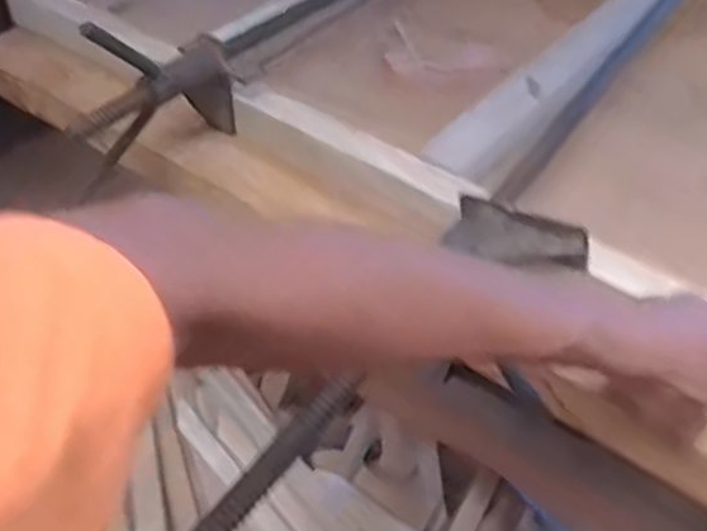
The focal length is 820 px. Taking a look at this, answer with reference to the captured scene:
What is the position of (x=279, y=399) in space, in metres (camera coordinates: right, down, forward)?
(-0.149, 0.266, 1.647)

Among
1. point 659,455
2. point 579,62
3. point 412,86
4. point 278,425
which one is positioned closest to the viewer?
point 659,455

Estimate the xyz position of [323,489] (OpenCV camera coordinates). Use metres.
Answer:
(-0.054, 0.395, 1.476)

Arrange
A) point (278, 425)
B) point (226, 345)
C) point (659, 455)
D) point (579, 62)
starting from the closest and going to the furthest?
1. point (226, 345)
2. point (659, 455)
3. point (579, 62)
4. point (278, 425)

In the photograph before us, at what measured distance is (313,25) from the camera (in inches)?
36.06

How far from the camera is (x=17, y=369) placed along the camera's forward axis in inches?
7.88

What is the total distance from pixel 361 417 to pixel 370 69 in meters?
0.80

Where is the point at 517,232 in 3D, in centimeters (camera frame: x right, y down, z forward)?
(11.7, -2.4, 59.5)

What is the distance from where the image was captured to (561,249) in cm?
58.3

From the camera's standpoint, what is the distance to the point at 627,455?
581mm

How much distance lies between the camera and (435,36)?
94.2cm

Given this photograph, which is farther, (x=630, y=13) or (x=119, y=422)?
(x=630, y=13)

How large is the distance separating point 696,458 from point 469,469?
3.893ft

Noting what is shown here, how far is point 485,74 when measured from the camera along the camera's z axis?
89.2 centimetres

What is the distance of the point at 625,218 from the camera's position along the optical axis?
714mm

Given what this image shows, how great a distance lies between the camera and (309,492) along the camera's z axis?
1469 mm

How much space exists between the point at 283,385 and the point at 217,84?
0.99 meters

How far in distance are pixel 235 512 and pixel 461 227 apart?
27.0 centimetres

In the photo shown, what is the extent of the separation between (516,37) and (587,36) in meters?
0.13

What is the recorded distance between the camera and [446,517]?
5.193ft

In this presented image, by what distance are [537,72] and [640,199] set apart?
6.35 inches

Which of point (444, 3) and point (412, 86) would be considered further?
point (444, 3)
